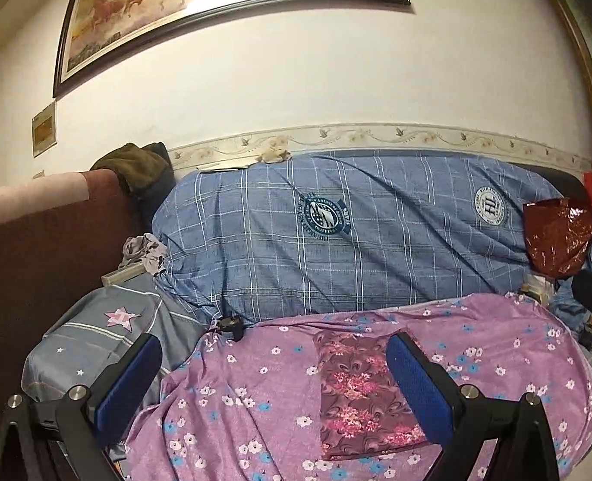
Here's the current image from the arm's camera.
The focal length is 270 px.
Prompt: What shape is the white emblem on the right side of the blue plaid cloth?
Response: The white emblem is round.

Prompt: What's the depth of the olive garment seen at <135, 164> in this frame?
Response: 800 mm

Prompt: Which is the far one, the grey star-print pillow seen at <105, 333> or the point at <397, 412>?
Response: The grey star-print pillow seen at <105, 333>

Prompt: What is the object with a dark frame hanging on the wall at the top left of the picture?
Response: It is a large framed picture.

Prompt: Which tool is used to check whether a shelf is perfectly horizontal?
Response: A spirit level is used to check that a shelf is horizontal.

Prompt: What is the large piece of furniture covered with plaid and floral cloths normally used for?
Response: It is a sofa, normally used for sitting or lounging on.

